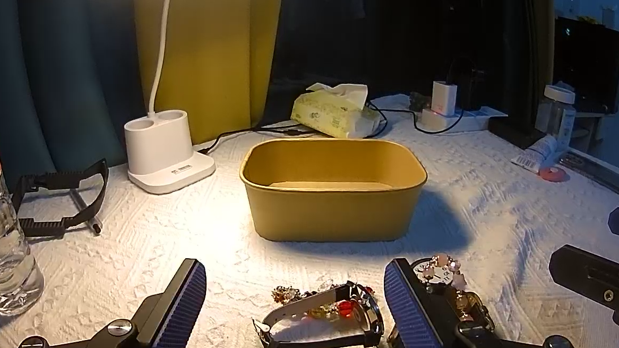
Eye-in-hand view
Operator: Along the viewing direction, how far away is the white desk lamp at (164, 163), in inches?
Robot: ~15.5 inches
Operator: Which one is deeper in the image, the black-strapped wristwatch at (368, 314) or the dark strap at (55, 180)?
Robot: the dark strap
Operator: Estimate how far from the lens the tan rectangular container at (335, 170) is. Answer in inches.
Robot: ~14.3 inches
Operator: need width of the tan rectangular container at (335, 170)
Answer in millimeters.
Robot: ~141 millimeters
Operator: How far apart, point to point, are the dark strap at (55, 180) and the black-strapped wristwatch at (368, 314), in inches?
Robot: ~15.3 inches
